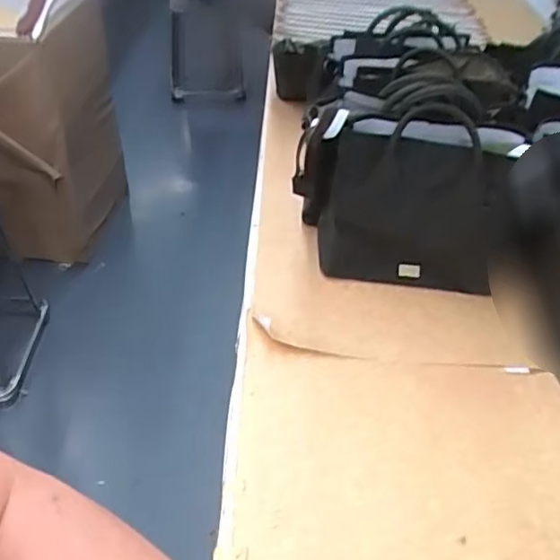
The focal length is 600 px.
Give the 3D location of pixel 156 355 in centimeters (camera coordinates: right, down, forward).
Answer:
(-42.0, 25.8, 202.8)

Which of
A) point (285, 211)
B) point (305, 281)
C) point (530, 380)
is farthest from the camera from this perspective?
point (285, 211)

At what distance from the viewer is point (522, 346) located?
0.72 m

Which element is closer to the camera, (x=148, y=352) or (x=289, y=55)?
(x=289, y=55)

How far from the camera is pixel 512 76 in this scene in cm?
89.1

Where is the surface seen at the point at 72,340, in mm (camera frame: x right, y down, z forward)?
(-692, 202, 1984)

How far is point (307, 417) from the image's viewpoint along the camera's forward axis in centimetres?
63.6

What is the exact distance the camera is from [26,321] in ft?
5.51

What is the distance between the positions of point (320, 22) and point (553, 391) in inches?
39.72

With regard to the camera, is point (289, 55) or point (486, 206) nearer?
point (486, 206)

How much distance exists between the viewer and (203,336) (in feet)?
6.61

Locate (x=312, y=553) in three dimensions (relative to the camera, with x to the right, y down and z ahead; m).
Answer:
(0.029, 0.244, 0.531)

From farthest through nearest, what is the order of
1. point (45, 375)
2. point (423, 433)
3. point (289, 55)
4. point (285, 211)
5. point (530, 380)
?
point (45, 375) > point (289, 55) > point (285, 211) > point (530, 380) > point (423, 433)

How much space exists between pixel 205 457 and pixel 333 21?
1.44m

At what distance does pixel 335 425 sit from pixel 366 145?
0.34m

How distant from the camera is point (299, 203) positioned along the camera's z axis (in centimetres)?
87.5

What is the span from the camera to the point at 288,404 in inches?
25.34

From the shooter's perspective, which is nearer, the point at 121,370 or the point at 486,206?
the point at 486,206

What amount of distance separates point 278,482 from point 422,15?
0.71 m

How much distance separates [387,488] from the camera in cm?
58.5

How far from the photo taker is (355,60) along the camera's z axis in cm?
88.3

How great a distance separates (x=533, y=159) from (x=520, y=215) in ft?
0.22

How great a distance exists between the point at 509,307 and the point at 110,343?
1.54 meters
